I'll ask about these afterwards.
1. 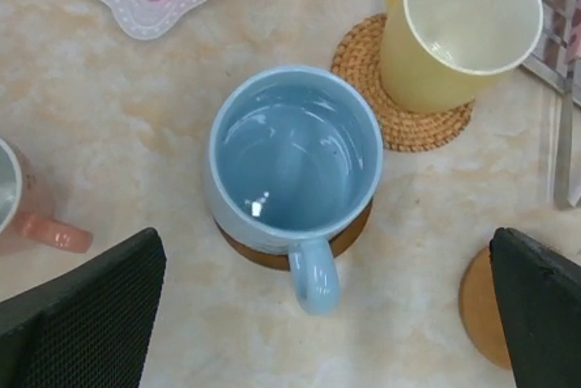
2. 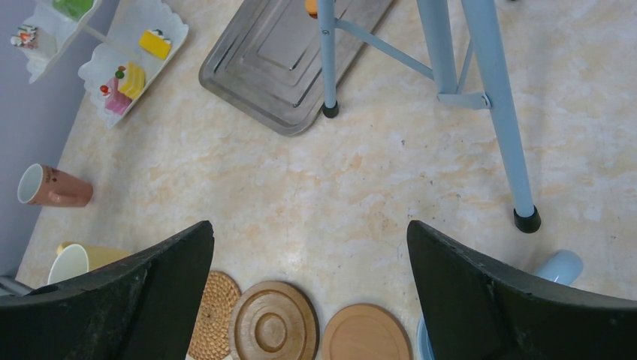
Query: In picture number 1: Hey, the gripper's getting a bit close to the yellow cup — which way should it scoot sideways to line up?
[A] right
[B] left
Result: [A]
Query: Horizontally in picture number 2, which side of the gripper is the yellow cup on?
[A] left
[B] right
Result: [A]
